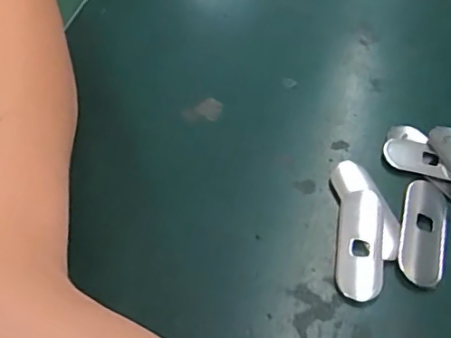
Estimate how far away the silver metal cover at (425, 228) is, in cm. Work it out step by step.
Opposite edges: (427, 180), (417, 288)
True size ≈ 4.8 cm
Size in the image = √((427 − 417)² + (288 − 180)²) = 108 px
Focal length ≈ 530 px
Distance from the camera = focal length × true size / size in the image = 530 × 4.8 / 108 = 23.6 cm
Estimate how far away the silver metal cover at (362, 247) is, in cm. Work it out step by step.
Opposite edges: (359, 190), (359, 304)
True size ≈ 5.0 cm
Size in the image = 304 − 190 = 114 px
Distance from the camera = focal length × true size / size in the image = 530 × 5.0 / 114 = 23.2 cm
